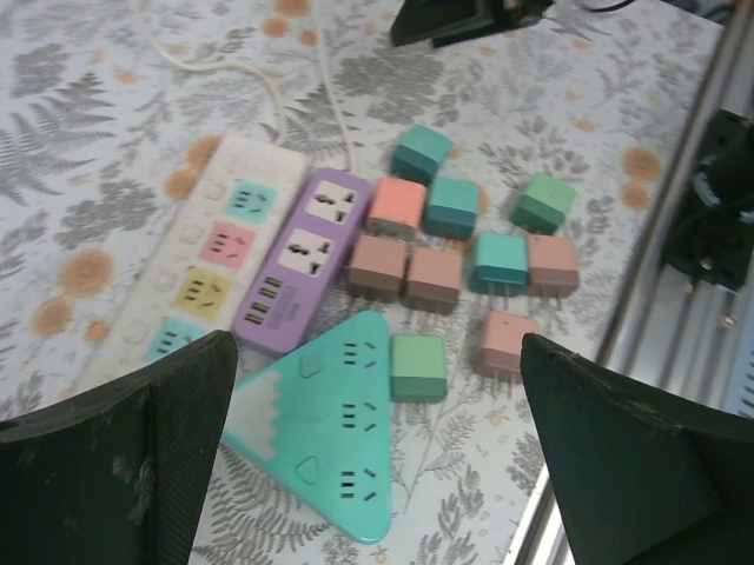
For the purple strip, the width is 5 centimeters.
